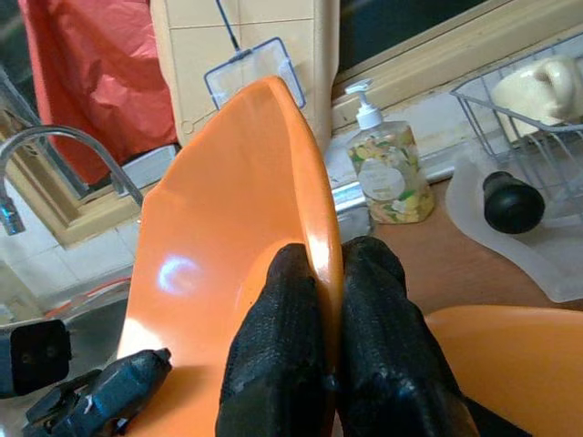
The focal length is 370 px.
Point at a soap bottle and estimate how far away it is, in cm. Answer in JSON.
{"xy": [383, 155], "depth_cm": 43.8}
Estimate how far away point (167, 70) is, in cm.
59.7
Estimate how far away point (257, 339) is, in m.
0.063
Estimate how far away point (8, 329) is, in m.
0.239
